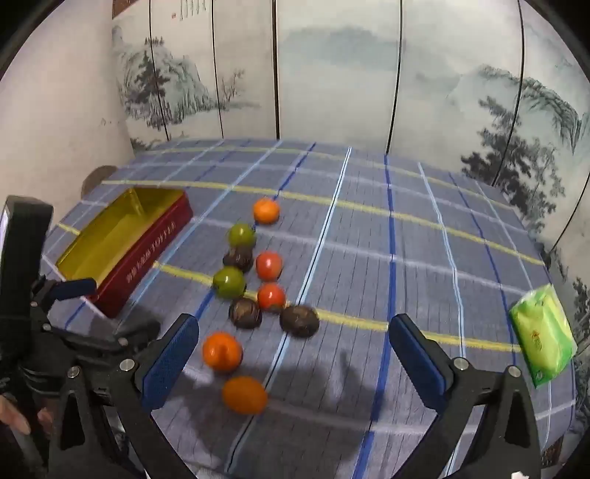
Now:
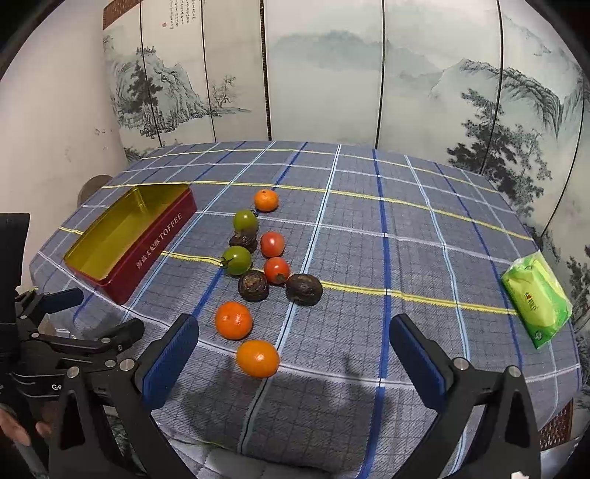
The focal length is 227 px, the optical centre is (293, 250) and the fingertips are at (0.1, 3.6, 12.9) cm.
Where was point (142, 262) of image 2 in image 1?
[133, 274]
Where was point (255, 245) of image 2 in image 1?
[250, 265]
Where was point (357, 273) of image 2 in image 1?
[358, 303]
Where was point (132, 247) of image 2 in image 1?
[126, 256]
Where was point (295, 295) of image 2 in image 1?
[289, 328]
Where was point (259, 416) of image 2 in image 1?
[244, 452]
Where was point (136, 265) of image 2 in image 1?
[126, 279]
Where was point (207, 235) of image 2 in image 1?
[201, 249]
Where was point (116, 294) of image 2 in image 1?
[107, 307]
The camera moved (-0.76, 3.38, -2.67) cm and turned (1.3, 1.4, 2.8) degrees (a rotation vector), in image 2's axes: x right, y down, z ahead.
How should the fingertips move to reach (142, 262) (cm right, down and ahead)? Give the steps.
Same point in image 1: (133, 274)
Lens distortion: too large to triangulate
Depth ≈ 27.1 cm
Right of the camera ≈ -21.4 cm
Down from the camera ≈ 1.8 cm
From the fingertips = (right, down, depth) − fingertips = (-21.4, 1.8, 27.1) − (0.1, 3.6, 12.9) = (-21.5, -1.8, 14.2) cm
Is that point where the fingertips would close? no
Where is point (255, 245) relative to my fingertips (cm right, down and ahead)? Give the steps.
Same point in image 1: (250, 265)
Lens distortion: small
With the camera's turn undone = (250, 265) rotated by (-1.3, -1.4, -2.8) degrees = (245, 273)
Disparity in y = 273 − 245 = 28 px
Pixels from centre = 273 − 250 = 23 px
Depth = (focal length × move down − pixels from centre × move ahead) ÷ disparity = (227 × 3.38 − 23 × (-2.67)) ÷ 28 = (767.26 − (-61.41)) ÷ 28 = 828.67 ÷ 28 = 29.6 cm
Right of the camera = (x − centre x) × depth ÷ focal length = (255 − 293) × 29.6 ÷ 227 = -5.0 cm
Down from the camera = (y − centre y) × depth ÷ focal length = (245 − 250) × 29.6 ÷ 227 = -0.7 cm
From the fingertips = (right, down, depth) − fingertips = (-5.0, -0.7, 29.6) − (0.1, 3.6, 12.9) = (-5.1, -4.3, 16.7) cm
Is that point where the fingertips would close? no
